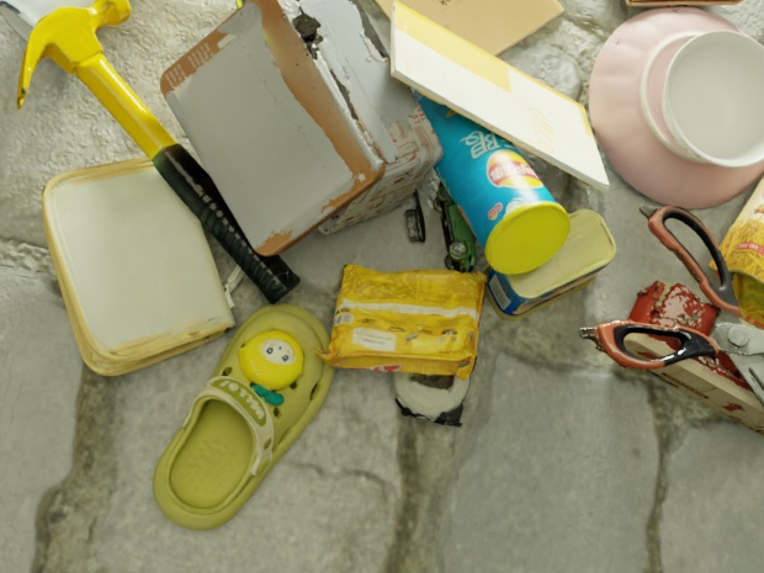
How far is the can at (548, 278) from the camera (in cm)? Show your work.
Edge pixels: (493, 306), (608, 227)
Actual size across the view ≈ 11.8 cm
Size in the image = √((608 − 493)² + (306 − 227)²) = 140 px
Focal length ≈ 1130 px
Depth = focal length × actual size / size in the image = 1130 × 11.8 / 140 = 95.2 cm
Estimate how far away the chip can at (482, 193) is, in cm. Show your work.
Edge pixels: (413, 91), (520, 274)
Actual size across the view ≈ 17.4 cm
Size in the image = √((520 − 413)² + (274 − 91)²) = 212 px
Depth = focal length × actual size / size in the image = 1130 × 17.4 / 212 = 92.7 cm
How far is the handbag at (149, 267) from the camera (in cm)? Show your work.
Edge pixels: (98, 164), (164, 360)
Actual size across the view ≈ 17.0 cm
Size in the image = √((164 − 98)² + (360 − 164)²) = 207 px
Depth = focal length × actual size / size in the image = 1130 × 17.0 / 207 = 92.8 cm
